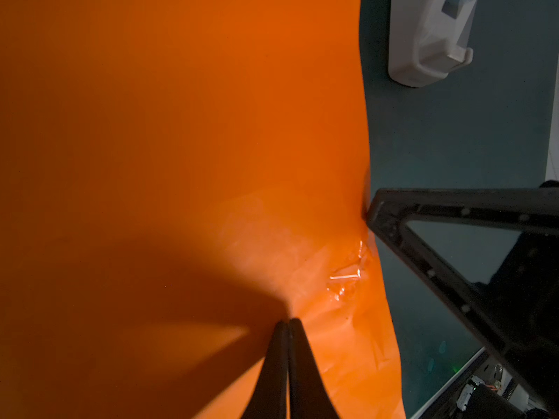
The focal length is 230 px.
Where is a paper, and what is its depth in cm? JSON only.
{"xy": [173, 145], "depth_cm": 6.2}
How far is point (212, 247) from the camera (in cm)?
7.7
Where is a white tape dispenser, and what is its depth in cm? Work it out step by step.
Pixel: (428, 39)
Edges: (388, 41), (467, 45)
Size in the image = sqrt((467 - 388)^2 + (45 - 41)^2) = 79 px
Actual size: about 5.8 cm
Distance from the camera = focal length * actual size / size in the image = 230 * 5.8 / 79 = 16.9 cm
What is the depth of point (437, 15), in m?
0.17
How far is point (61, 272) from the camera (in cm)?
6.0
